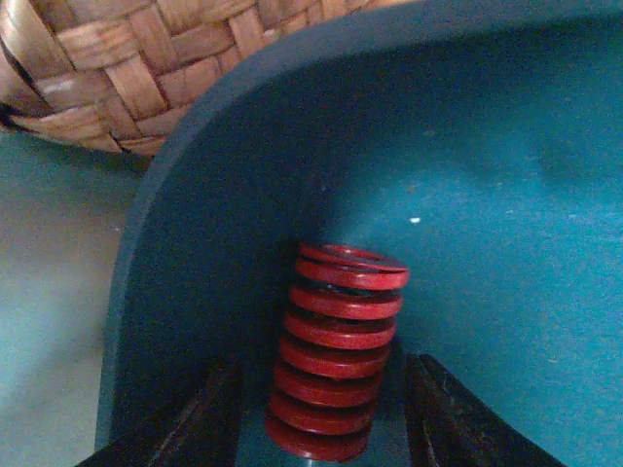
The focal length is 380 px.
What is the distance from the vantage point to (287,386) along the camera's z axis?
0.311ft

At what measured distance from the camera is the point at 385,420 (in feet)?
0.359

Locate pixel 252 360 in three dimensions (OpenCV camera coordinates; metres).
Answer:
(-0.018, 0.033, 0.104)

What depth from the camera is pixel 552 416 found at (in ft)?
0.285

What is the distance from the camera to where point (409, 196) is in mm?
100

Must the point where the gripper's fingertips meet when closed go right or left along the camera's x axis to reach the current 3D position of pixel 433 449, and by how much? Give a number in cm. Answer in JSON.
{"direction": "right", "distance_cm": 2.2}

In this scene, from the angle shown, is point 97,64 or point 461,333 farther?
point 461,333

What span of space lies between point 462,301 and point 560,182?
3.6 centimetres

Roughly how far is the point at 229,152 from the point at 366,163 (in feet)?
0.104

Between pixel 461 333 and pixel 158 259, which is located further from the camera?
pixel 461 333

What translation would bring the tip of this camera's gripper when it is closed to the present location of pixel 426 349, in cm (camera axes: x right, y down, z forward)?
(2.9, -0.3, 0.8)

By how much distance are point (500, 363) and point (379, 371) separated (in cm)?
3.0

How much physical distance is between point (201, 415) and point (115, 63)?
2.64 inches

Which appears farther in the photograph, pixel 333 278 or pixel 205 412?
pixel 333 278

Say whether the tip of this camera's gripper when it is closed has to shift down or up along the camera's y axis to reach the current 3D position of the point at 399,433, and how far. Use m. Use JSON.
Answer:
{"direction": "down", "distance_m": 0.022}

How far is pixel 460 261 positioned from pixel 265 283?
0.168 feet

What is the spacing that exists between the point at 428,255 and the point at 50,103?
9.1cm

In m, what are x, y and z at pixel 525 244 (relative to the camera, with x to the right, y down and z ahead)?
(0.049, 0.002, 0.090)

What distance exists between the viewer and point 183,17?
0.074 meters

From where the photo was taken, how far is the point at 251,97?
57 millimetres

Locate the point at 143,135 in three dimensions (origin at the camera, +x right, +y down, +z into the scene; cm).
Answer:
(-3.9, -2.3, 8.4)

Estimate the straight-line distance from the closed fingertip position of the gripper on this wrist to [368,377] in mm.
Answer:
12

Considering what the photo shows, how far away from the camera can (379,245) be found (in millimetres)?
109

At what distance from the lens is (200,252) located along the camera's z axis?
79mm

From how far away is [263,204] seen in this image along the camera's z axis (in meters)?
0.083
